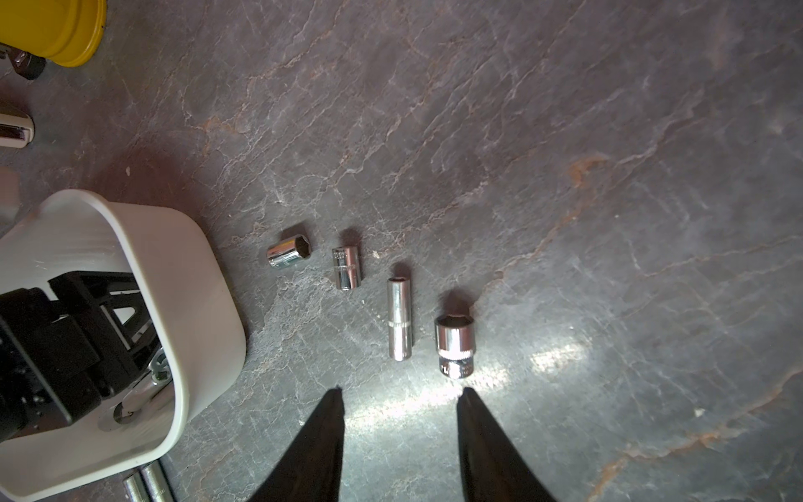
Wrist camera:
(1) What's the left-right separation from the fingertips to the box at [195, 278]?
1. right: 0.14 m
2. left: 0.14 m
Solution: 2.
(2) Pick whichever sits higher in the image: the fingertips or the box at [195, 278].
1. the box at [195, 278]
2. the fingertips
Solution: 1.
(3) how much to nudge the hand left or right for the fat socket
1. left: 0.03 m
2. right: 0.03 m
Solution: 2.
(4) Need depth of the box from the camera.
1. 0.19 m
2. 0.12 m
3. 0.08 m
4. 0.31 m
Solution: 1.
